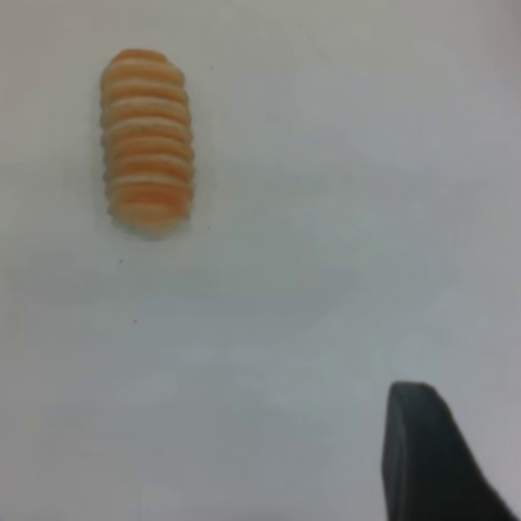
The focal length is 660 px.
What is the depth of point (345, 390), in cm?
42.3
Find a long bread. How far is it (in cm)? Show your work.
Position in the image: (145, 141)
Edge pixels: (102, 144), (192, 139)
Size in the image = √((192 - 102)² + (144 - 139)²) = 90 px
Real size ≈ 6.3 cm
Depth = focal length × real size / size in the image = 660 × 6.3 / 90 = 46.2 cm
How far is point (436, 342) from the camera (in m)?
0.440
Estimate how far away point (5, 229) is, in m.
0.460
